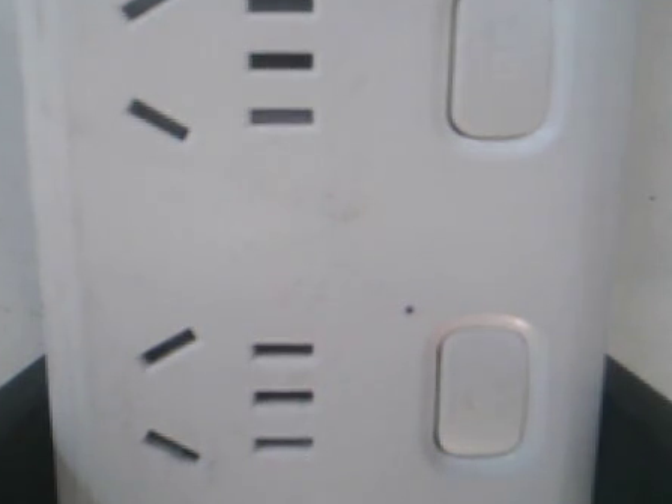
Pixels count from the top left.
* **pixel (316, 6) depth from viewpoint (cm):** 6.6
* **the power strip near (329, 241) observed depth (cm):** 7.2
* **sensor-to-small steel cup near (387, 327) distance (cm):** Not in frame
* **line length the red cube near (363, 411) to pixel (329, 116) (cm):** No red cube in this image
